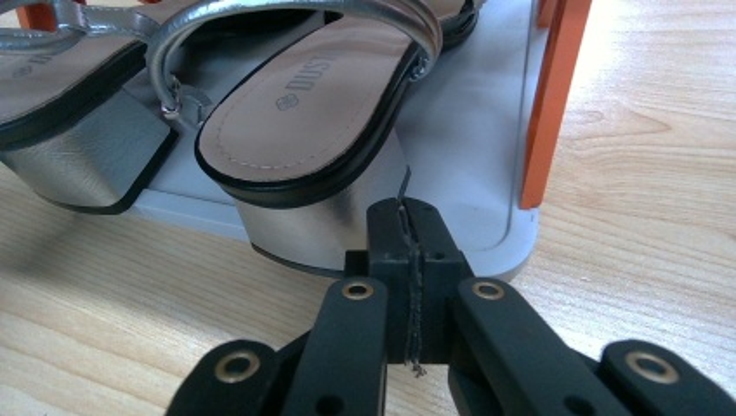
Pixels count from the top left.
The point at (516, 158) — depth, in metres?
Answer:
about 0.148 m
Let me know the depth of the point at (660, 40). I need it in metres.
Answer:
about 0.184 m
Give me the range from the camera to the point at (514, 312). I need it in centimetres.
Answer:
about 6.5 cm
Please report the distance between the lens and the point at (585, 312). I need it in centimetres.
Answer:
about 12.5 cm
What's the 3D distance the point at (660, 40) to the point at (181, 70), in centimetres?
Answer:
about 25.6 cm
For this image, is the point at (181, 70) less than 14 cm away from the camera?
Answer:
no
